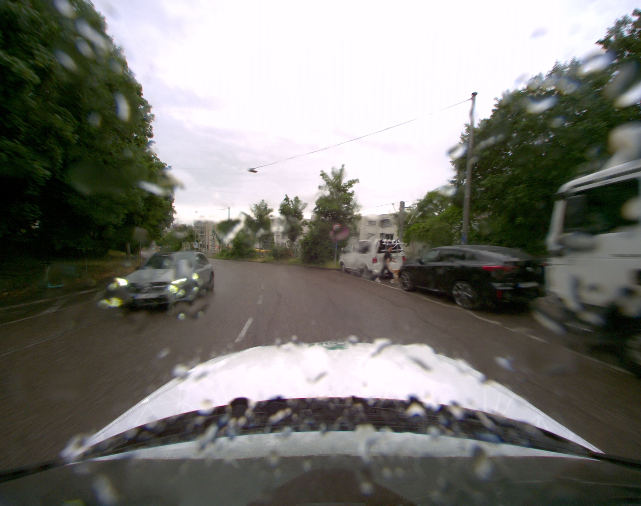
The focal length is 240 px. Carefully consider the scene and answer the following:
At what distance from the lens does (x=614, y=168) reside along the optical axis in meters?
2.88

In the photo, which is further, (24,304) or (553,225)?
(24,304)

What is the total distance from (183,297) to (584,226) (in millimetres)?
8754

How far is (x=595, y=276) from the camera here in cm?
306

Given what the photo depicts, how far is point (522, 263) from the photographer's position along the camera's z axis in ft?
17.2

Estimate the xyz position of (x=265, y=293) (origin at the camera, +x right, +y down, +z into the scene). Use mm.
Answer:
(-2201, 1530, 8873)

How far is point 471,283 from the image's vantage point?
565cm

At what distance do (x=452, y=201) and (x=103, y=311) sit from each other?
26075 mm

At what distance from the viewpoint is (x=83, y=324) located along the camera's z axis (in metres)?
5.56

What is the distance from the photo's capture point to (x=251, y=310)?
6.41 metres

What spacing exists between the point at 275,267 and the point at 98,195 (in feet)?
43.4

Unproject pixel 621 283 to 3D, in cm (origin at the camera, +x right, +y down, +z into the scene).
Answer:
(346, 36, 280)

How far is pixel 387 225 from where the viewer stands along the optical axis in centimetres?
4986

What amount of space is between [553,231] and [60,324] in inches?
395

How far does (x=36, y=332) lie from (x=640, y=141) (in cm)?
1033

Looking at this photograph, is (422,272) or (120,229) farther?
(120,229)

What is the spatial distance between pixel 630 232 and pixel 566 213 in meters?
0.68

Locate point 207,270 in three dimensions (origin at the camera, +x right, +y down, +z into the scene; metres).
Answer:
(-4.53, 0.73, 9.22)

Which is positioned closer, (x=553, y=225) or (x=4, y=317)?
(x=553, y=225)

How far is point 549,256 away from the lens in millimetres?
3717

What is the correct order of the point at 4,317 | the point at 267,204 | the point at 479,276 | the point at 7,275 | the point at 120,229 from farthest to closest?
1. the point at 267,204
2. the point at 120,229
3. the point at 7,275
4. the point at 4,317
5. the point at 479,276

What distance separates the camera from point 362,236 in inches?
2106

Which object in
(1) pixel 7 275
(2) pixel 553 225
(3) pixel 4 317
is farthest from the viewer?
(1) pixel 7 275
